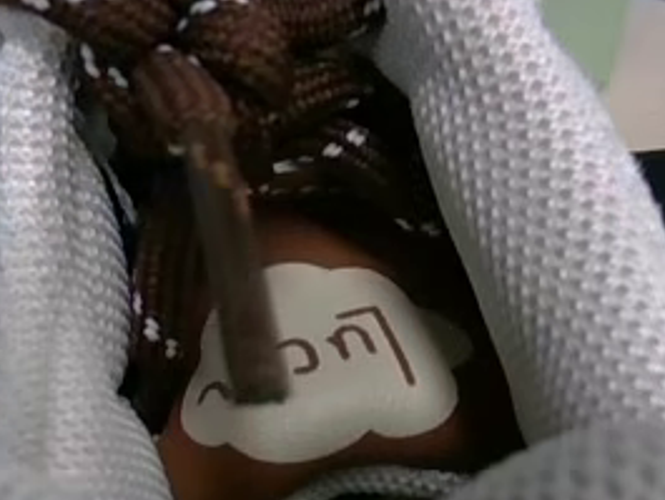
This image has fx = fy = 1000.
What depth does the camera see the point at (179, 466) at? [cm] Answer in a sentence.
In this image, the depth of the point at (179, 466) is roughly 7.7 centimeters.
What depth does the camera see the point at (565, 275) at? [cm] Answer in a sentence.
In this image, the depth of the point at (565, 275) is roughly 6.5 centimeters.
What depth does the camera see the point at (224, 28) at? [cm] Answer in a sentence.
In this image, the depth of the point at (224, 28) is roughly 7.5 centimeters.
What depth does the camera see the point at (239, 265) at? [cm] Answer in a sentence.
In this image, the depth of the point at (239, 265) is roughly 7.1 centimeters.
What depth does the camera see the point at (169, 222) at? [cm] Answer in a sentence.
In this image, the depth of the point at (169, 222) is roughly 7.6 centimeters.
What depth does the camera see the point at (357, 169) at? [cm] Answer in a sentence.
In this image, the depth of the point at (357, 169) is roughly 8.3 centimeters.
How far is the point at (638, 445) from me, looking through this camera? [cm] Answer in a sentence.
The point at (638, 445) lies at roughly 5.7 centimeters from the camera.
